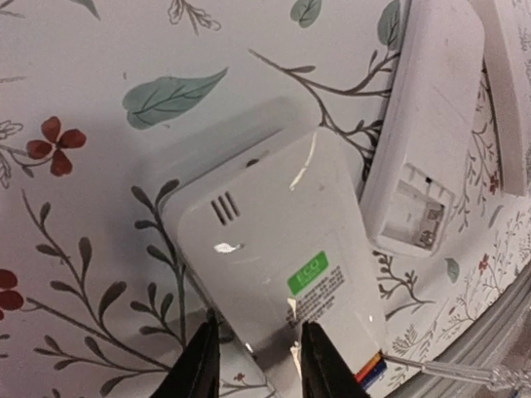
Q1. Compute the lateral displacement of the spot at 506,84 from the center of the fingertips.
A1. 156 mm to the right

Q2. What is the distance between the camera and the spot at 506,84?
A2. 167 mm

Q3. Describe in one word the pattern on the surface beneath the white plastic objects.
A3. Floral

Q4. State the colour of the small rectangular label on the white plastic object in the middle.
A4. Bright green

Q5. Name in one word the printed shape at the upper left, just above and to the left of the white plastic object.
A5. Leaf

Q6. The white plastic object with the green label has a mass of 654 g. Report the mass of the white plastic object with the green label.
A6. The white plastic object with the green label has a mass of 654 g.

